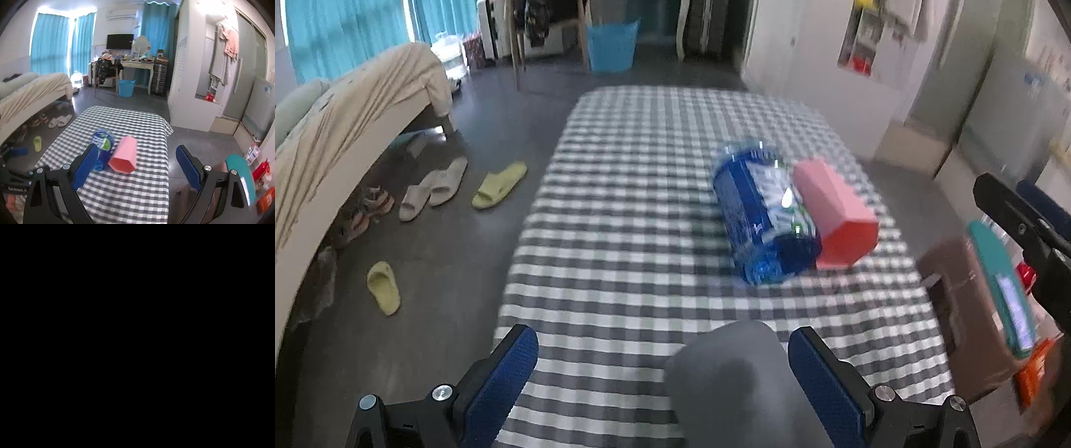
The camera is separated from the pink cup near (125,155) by 23.2 cm.
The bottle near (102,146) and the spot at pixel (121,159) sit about 5.9 cm from each other.
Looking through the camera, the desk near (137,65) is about 210.2 cm away.
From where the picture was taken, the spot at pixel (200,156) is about 91.4 cm away.
